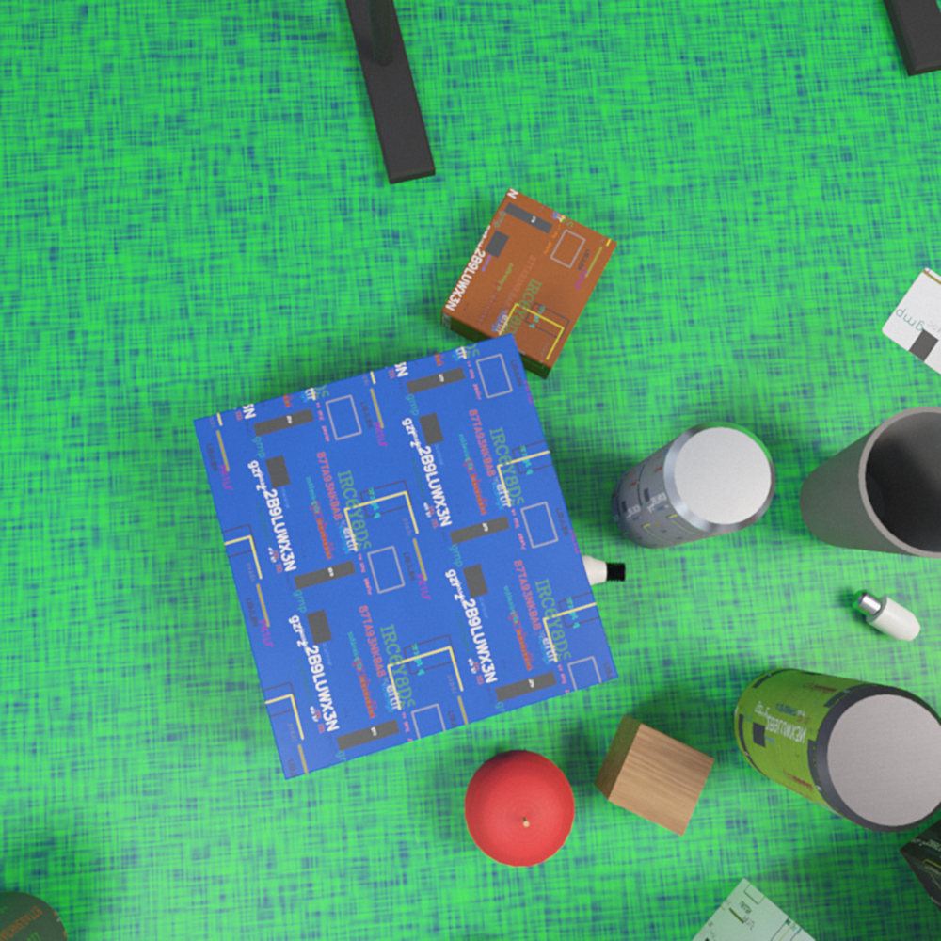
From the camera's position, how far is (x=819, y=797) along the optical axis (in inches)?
16.77

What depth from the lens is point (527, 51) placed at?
0.589 meters

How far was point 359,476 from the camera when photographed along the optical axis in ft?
1.502

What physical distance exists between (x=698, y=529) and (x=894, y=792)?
0.486 ft

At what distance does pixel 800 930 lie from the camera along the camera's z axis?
0.437 meters

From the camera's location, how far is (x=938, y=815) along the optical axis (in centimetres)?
52.9

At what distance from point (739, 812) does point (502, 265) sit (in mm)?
350

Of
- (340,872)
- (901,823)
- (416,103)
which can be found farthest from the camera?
(416,103)

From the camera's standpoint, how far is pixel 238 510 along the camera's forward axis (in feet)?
1.485

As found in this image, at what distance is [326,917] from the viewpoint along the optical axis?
0.507 meters

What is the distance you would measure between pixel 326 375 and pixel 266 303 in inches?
2.33

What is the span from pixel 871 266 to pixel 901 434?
14.1cm

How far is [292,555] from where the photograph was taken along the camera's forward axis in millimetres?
451

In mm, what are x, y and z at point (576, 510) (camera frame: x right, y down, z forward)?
(64, 24, 546)

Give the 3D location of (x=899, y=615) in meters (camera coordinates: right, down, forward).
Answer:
(0.251, 0.085, 0.526)

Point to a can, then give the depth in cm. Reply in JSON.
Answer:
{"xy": [694, 487], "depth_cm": 41.5}

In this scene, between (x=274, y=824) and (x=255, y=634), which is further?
(x=274, y=824)

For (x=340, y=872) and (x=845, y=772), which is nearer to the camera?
(x=845, y=772)
